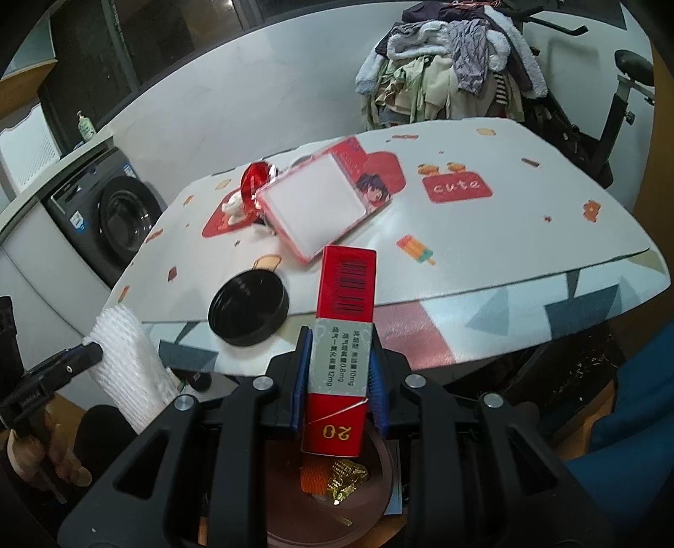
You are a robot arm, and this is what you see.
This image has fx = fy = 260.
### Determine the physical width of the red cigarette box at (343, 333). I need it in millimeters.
23

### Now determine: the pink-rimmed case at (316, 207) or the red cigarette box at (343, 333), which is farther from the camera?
pink-rimmed case

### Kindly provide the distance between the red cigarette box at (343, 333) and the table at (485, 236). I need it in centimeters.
23.3

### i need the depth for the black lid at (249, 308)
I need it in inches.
11.0

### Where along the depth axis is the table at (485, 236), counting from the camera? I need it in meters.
0.254

